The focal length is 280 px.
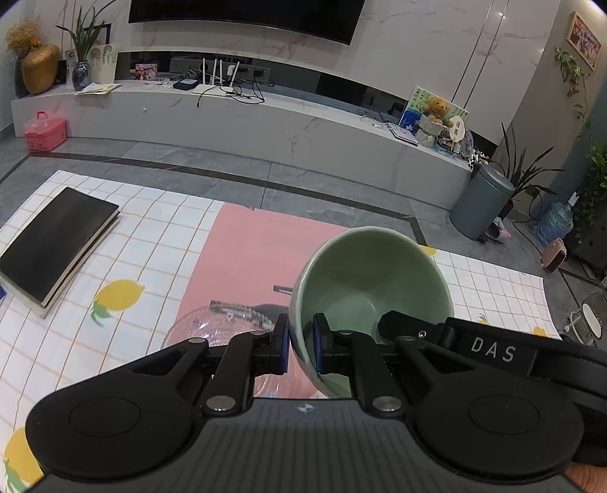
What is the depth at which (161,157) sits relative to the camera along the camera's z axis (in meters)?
1.272

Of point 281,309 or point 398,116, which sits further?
point 398,116

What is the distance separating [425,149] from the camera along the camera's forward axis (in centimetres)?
137.7

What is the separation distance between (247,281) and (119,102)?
4.855 ft

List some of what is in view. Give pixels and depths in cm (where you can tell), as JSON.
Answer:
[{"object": "pale green bowl", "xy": [373, 280], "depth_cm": 18.0}, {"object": "grey bin", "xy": [481, 206], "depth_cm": 132.4}, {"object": "chequered lemon-print tablecloth", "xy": [143, 242], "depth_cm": 38.5}, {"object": "white TV bench", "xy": [265, 121], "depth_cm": 128.8}, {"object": "pink box", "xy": [45, 131]}, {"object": "black book", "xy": [53, 242]}]

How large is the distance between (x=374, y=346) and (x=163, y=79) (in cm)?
179.4

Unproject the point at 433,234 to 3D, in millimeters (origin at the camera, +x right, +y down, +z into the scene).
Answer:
(656, -96, 1361)

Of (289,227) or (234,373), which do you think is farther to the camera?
(289,227)

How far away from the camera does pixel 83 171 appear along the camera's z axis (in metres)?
1.061

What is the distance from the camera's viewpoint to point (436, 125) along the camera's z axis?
4.389 feet

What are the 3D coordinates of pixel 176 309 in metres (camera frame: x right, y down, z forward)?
(-0.164, 0.071, 0.329)

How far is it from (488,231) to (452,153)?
0.524m

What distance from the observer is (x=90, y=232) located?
0.337m

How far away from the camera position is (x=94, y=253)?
34.2 cm

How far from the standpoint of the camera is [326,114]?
1.327 metres

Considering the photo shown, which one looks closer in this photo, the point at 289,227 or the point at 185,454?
the point at 185,454

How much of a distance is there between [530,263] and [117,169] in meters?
2.541

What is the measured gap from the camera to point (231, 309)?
1.112 feet
